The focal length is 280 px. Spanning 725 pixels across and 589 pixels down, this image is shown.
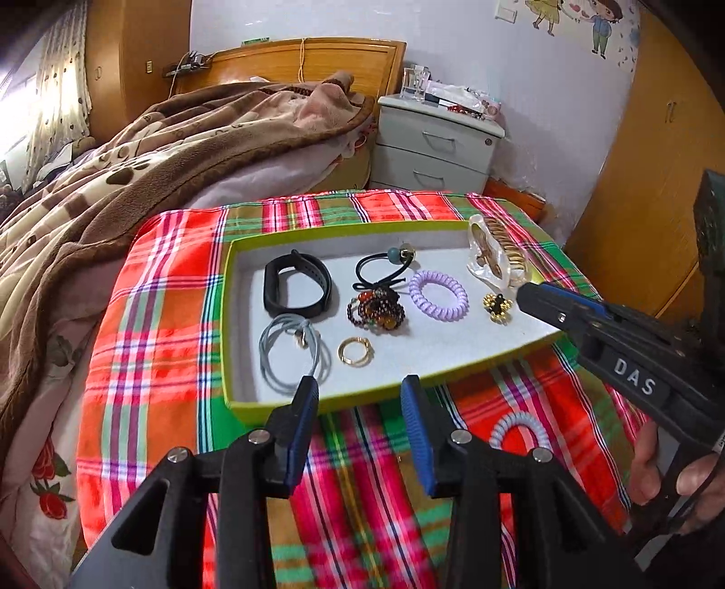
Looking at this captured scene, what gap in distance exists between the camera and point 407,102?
0.667 metres

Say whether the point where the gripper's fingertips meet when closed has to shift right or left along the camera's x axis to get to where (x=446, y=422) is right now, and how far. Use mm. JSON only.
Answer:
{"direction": "right", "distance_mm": 30}

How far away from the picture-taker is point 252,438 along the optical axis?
7.4cm

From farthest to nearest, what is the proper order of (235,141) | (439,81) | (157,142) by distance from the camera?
(439,81)
(157,142)
(235,141)

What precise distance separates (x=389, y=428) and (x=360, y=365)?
0.156 ft

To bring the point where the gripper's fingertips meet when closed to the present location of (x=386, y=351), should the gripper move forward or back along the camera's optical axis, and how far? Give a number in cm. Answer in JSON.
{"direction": "forward", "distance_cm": 6.5}

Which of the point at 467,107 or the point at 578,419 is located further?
the point at 467,107

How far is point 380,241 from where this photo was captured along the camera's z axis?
0.850 feet

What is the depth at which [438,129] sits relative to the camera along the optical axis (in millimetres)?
689

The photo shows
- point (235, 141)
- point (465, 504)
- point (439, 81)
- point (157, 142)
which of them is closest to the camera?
point (465, 504)

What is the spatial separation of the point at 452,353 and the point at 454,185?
787 millimetres

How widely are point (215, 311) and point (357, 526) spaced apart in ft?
0.601

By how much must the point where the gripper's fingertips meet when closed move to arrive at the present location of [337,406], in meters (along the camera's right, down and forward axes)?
(-0.012, 0.019, 0.021)

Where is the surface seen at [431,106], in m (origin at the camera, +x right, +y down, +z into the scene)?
(0.229, -0.644, 0.678)

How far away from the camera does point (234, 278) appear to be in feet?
0.678

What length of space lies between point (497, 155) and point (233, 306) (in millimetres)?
1149

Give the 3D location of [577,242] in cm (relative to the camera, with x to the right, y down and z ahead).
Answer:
(109.0, -34.3, 103.8)

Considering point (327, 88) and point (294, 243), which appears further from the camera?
point (327, 88)

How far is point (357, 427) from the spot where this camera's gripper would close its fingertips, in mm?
47

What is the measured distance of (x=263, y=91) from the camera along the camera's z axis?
76.9 centimetres

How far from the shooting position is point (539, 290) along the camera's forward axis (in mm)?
137

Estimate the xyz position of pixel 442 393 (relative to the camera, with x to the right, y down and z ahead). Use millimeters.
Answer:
(58, 57, 181)

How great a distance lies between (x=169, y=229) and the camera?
0.260 metres

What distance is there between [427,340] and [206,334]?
0.167m

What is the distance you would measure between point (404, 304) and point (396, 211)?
5.65 inches

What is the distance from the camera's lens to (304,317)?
0.199 m

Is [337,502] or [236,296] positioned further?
[236,296]
